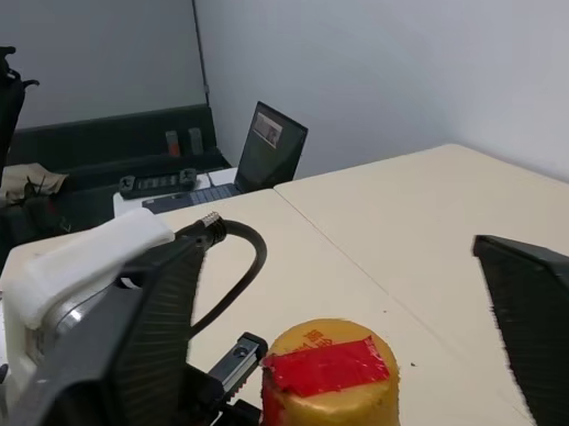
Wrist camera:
Nearer to camera: the spot at (339, 396), or the spot at (406, 73)?
Answer: the spot at (339, 396)
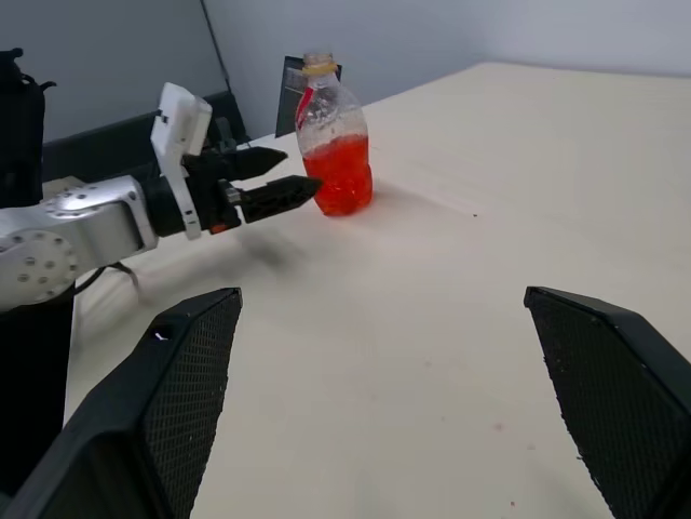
Nearer to camera: the spot at (559, 336), or the spot at (147, 222)?
Answer: the spot at (559, 336)
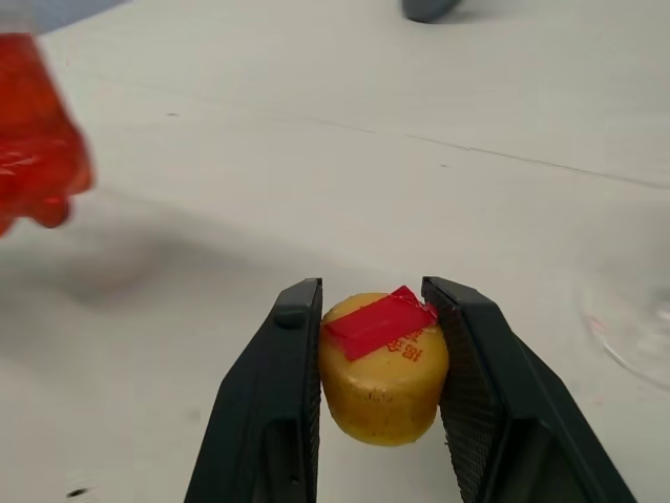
Nearer to camera: the spot at (605, 354), or the spot at (325, 379)?
Answer: the spot at (325, 379)
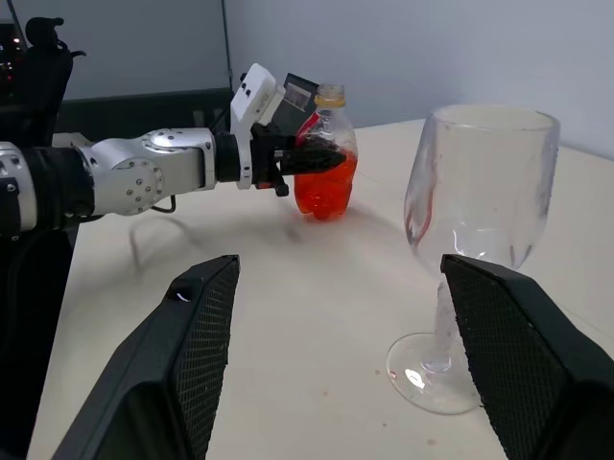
Nearer to camera: the spot at (245, 163), or the spot at (346, 395)?
Answer: the spot at (346, 395)
